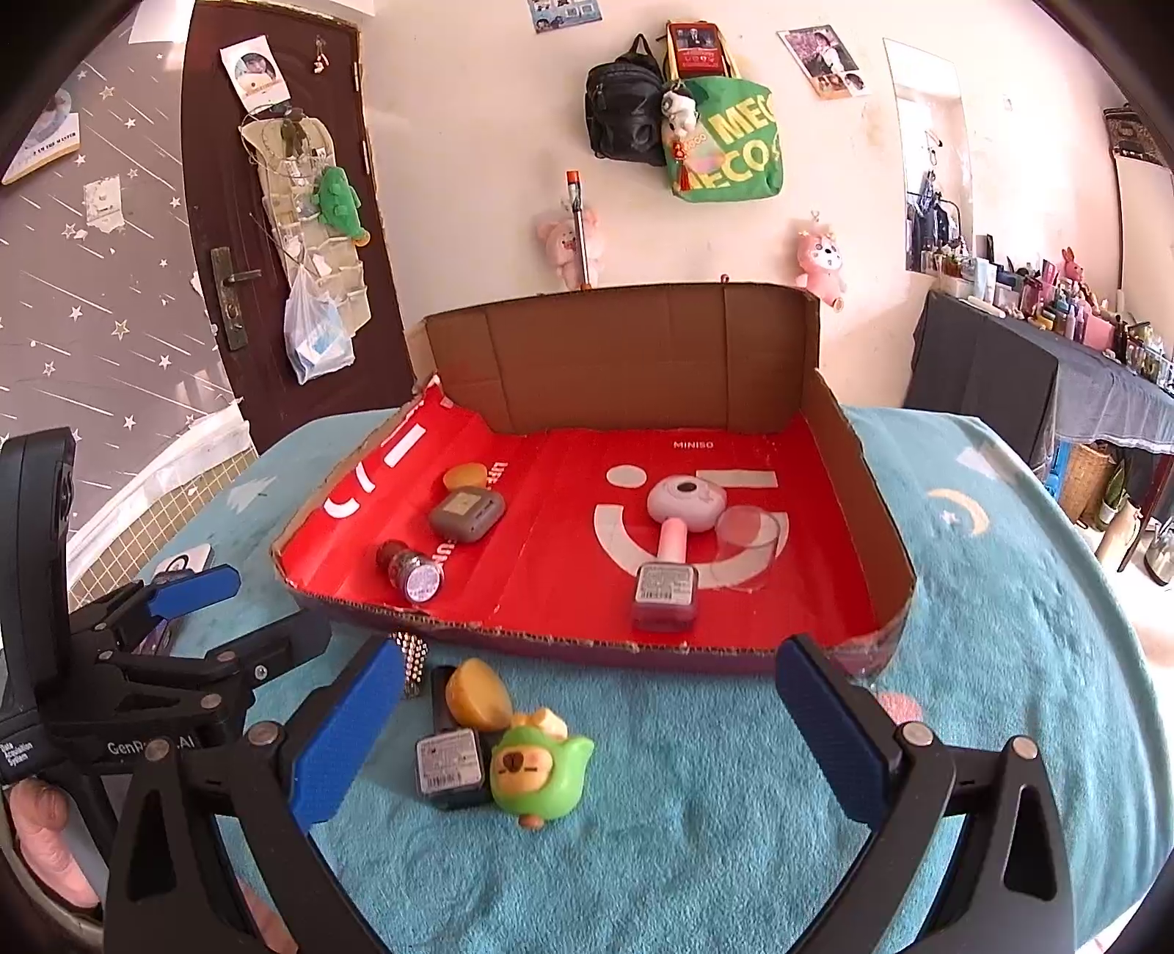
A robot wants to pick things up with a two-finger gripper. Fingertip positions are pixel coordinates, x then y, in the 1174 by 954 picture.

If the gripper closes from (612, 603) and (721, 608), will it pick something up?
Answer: Yes

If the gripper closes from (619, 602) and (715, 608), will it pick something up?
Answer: Yes

